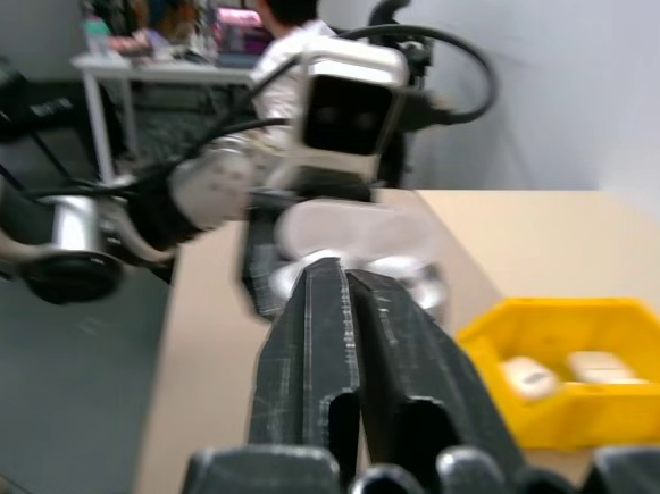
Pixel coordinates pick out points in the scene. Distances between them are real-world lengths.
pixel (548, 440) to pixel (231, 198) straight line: 12 in.
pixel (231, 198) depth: 12 in.
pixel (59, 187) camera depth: 13 in.
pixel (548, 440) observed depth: 14 in.
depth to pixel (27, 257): 12 in.
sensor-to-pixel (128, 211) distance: 12 in.
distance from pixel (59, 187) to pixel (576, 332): 18 in.
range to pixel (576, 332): 17 in.
